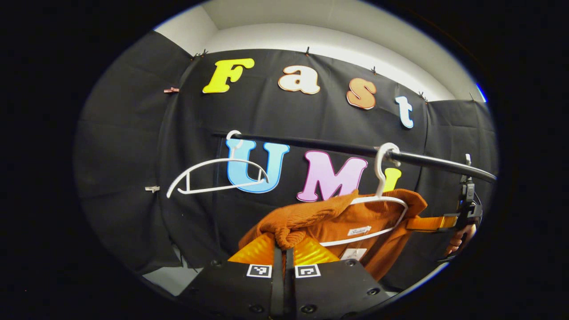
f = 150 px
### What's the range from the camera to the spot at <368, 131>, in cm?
The depth is 70.8 cm.

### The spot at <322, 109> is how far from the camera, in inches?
I'd say 27.9 in.

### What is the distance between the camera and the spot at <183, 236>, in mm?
That's 736 mm.

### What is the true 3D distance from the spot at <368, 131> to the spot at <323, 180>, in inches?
Around 16.6 in, point to point.

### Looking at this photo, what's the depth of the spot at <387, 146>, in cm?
The spot at <387, 146> sits about 16.3 cm away.

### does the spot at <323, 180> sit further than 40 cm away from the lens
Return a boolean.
True

